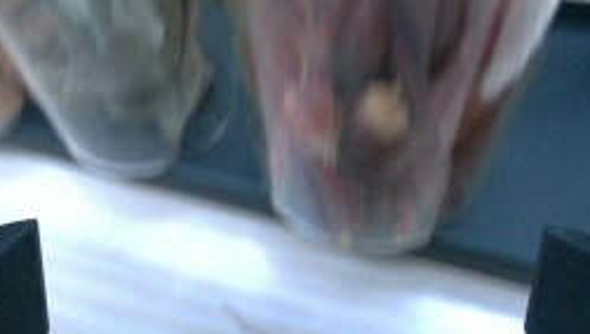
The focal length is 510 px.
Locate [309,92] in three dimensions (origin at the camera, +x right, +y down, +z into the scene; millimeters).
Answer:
(2, -15, 104)

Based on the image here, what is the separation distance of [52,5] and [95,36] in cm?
1.1

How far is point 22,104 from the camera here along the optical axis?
0.167m

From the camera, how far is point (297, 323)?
0.147m

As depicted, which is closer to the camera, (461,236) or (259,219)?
(461,236)

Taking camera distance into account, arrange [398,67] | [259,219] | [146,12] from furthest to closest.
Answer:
[259,219] → [146,12] → [398,67]

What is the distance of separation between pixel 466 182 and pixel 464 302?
0.121 feet

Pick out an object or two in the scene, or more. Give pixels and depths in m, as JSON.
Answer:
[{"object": "reddish jar", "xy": [398, 74], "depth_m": 0.097}]

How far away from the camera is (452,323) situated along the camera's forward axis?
145 millimetres

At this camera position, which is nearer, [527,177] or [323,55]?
[323,55]

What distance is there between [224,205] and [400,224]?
0.063 meters

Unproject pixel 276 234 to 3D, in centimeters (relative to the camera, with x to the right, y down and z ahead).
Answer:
(-0.6, 2.2, 16.4)

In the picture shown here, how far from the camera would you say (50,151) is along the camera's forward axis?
0.181 meters

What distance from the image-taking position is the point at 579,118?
6.42 inches

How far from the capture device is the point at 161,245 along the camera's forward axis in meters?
0.164

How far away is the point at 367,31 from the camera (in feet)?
0.297

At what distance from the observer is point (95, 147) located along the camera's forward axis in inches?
5.70

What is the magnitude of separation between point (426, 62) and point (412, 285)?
78mm
